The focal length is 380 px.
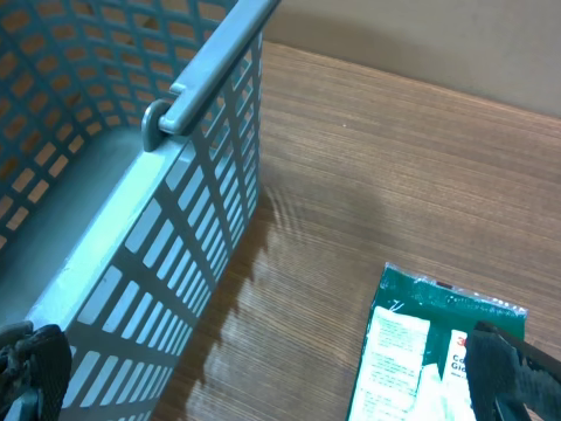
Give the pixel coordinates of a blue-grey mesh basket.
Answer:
[187, 234]

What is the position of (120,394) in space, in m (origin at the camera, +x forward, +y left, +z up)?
(0.223, 0.096, -0.111)

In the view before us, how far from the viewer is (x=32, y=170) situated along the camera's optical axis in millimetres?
408

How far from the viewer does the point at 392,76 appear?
0.526m

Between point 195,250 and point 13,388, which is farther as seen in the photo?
point 195,250

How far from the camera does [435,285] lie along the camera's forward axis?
1.258 ft

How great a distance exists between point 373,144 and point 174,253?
326 millimetres

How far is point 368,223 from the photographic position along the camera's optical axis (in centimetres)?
42.5

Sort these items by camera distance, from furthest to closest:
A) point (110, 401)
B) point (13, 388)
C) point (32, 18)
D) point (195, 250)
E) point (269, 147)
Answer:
point (269, 147) → point (32, 18) → point (195, 250) → point (110, 401) → point (13, 388)

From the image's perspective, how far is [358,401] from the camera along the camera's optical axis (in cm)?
33.1

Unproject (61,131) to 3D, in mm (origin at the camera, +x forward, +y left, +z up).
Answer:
(426, 252, 91)

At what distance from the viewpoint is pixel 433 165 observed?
0.456 m

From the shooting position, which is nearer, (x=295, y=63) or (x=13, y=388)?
(x=13, y=388)

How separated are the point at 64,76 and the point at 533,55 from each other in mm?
515

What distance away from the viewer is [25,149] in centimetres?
38.4

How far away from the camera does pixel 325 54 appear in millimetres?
555

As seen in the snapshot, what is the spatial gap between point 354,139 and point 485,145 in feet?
0.514

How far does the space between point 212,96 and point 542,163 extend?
1.453 ft
